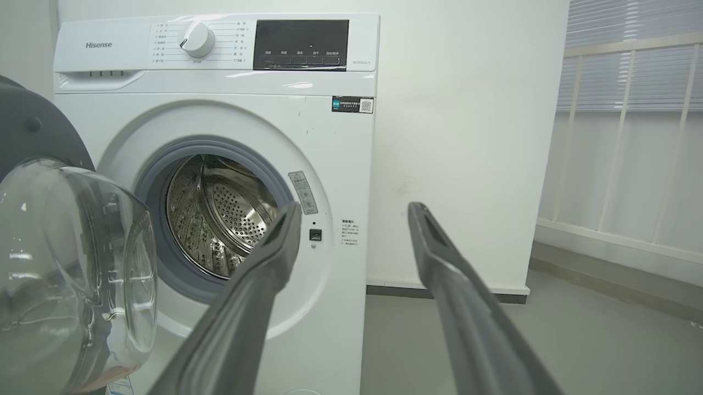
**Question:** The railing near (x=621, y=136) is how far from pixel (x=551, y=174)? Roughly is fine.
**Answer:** 36 cm.

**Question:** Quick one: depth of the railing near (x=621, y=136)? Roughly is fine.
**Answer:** 131 cm.

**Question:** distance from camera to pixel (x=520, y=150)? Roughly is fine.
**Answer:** 100 cm.

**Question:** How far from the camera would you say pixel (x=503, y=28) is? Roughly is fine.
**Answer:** 91 cm.

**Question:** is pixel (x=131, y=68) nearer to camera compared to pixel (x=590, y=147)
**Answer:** Yes.

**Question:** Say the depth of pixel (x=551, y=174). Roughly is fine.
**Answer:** 144 cm.

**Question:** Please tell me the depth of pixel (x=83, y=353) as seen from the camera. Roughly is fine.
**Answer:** 28 cm.

